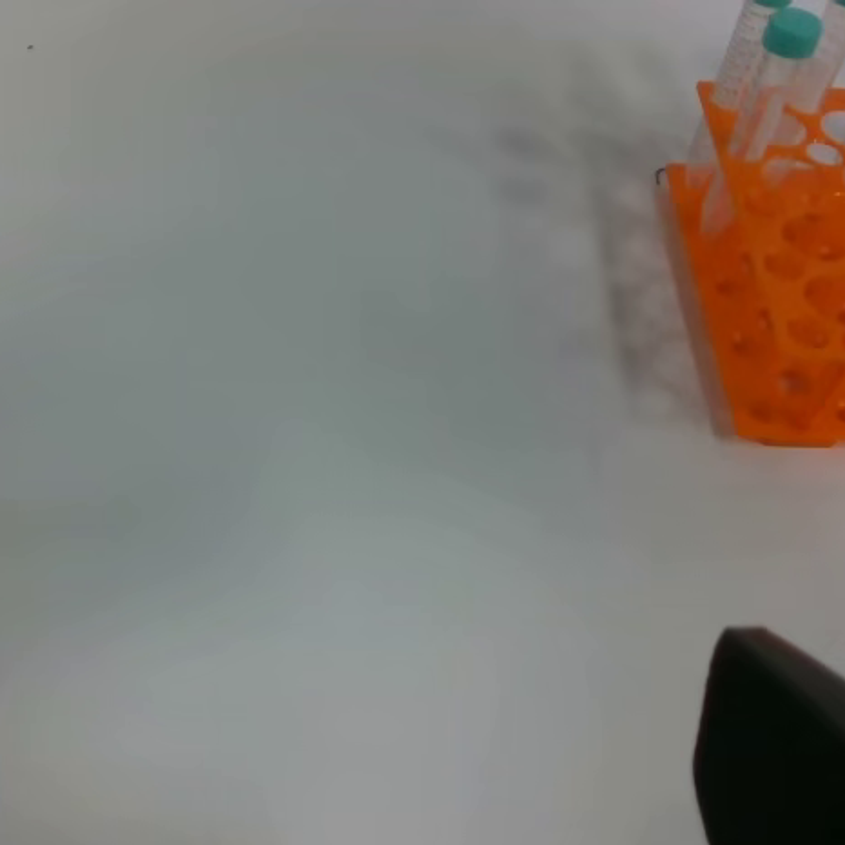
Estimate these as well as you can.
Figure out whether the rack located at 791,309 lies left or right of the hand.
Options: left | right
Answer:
right
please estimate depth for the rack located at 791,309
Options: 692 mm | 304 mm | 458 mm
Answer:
458 mm
